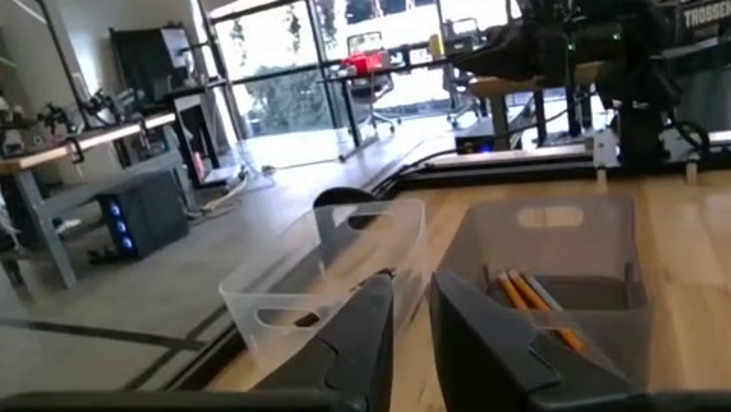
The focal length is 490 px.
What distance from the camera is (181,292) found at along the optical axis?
259.4cm

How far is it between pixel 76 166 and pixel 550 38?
3572 mm

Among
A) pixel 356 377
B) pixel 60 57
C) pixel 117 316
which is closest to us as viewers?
pixel 356 377

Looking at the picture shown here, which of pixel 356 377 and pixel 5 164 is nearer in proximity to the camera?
pixel 356 377

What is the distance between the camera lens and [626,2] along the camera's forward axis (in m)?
0.606

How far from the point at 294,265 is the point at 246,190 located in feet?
12.973

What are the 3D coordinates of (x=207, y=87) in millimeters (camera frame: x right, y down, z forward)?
(-1422, -1063, 4400)

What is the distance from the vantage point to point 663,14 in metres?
0.611

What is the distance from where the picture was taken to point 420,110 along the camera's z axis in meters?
4.465

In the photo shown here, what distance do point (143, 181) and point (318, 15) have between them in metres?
2.288

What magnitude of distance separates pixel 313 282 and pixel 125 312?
91.74 inches

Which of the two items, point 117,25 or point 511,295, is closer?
point 511,295

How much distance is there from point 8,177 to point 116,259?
814mm

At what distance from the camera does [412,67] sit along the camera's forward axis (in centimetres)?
436.7

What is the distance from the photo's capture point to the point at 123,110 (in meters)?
3.703

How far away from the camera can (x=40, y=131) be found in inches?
134.03

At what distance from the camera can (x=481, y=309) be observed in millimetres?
85

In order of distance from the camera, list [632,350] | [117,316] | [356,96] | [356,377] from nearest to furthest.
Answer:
[356,377]
[632,350]
[117,316]
[356,96]

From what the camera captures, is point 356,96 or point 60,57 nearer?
point 60,57

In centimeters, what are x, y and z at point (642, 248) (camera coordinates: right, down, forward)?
(28.0, 4.3, 49.8)

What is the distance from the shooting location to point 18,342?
7.897ft

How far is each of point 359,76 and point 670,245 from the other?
13.757ft

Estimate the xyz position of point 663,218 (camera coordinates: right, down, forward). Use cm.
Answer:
(33.3, 1.4, 55.0)
